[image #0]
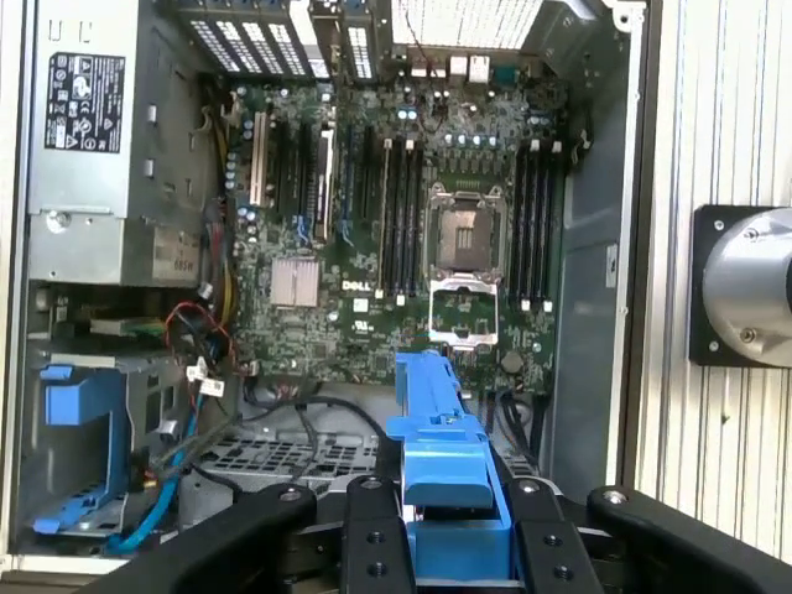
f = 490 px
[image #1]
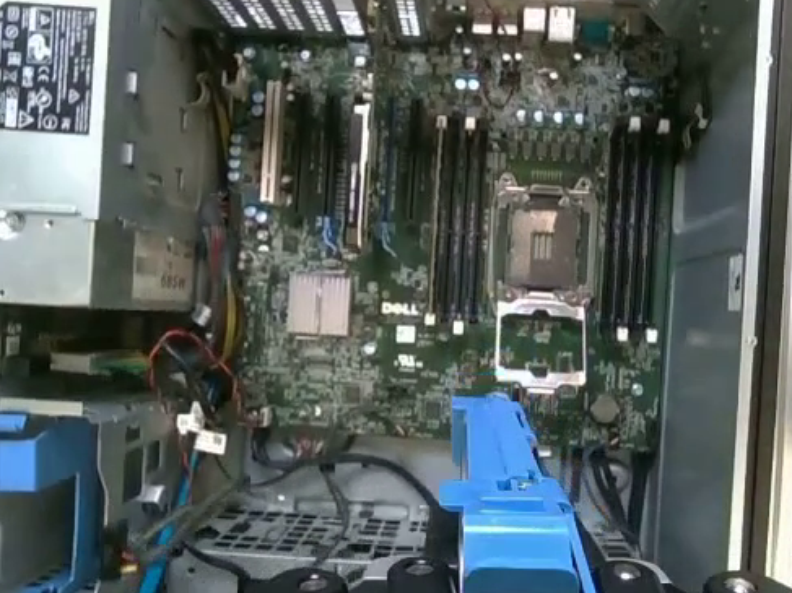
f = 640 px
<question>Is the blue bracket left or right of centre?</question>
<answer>left</answer>
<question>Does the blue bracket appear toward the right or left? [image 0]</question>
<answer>left</answer>
